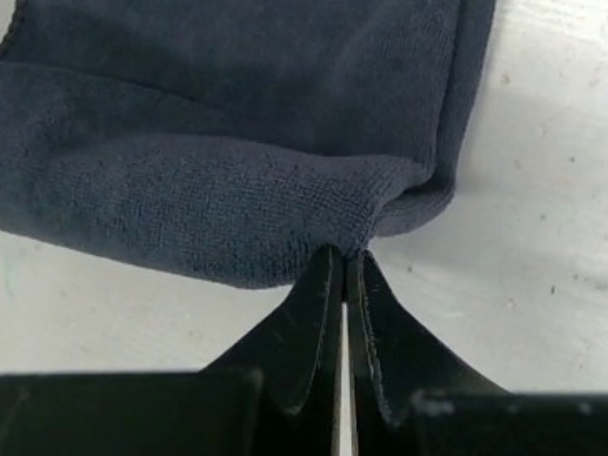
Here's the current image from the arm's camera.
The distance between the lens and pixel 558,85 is 188 mm.
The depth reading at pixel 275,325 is 99 mm.
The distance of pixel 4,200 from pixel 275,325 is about 112 mm.
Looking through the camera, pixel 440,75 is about 189 mm away.
